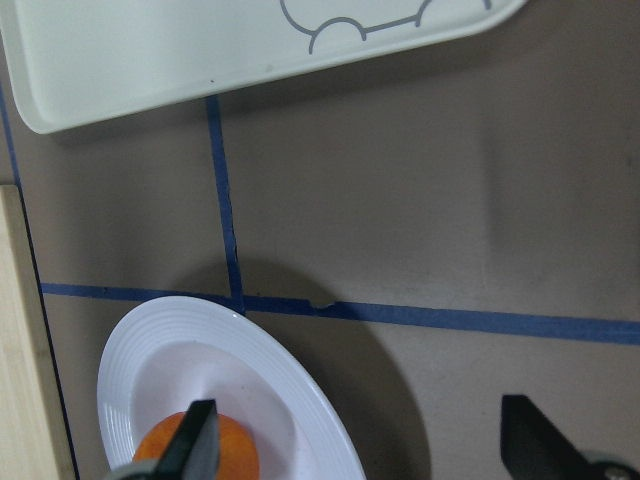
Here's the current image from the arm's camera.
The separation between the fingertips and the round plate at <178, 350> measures 16.9 cm.
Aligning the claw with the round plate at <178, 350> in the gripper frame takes 10.4 cm to the left and 2.4 cm down.
